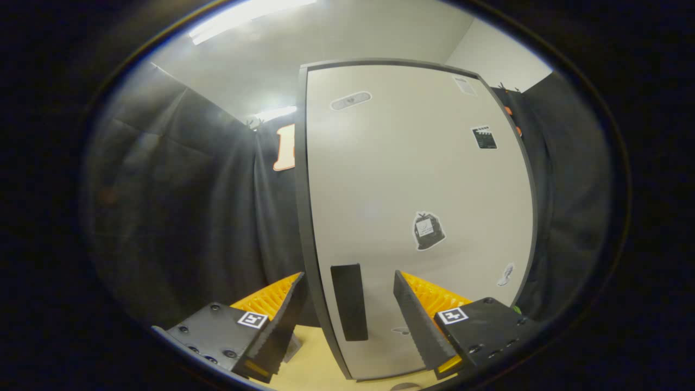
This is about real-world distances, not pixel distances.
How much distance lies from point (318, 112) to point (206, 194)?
62.4cm

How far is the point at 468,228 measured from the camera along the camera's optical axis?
0.177m

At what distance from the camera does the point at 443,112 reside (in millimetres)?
195

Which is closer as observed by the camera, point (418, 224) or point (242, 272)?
point (418, 224)

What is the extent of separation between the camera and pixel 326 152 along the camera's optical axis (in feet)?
0.644

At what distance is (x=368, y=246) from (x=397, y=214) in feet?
0.162

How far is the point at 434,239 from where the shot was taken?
178mm

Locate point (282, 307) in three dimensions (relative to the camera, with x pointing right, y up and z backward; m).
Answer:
(-0.043, -0.073, -0.084)

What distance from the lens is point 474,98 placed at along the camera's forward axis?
0.198m

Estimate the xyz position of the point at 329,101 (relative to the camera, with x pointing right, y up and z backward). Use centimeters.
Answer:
(-3.2, 15.9, -20.7)

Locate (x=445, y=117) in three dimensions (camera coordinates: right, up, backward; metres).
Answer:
(0.128, 0.134, -0.194)

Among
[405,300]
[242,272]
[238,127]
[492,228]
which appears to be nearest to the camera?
[405,300]

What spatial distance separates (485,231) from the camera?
0.174 metres

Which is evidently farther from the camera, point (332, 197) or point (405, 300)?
point (332, 197)

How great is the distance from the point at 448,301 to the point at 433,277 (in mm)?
99

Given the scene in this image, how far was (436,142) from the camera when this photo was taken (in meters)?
0.191

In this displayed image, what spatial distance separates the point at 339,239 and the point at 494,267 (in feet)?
0.704

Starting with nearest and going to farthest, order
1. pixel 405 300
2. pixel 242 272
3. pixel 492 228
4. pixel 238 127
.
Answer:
pixel 405 300, pixel 492 228, pixel 242 272, pixel 238 127

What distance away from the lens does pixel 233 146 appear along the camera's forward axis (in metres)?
0.706

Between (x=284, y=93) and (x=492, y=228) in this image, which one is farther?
(x=284, y=93)

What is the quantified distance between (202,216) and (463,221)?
0.756m

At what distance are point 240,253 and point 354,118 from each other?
655mm

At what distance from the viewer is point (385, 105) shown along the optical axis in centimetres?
20.1
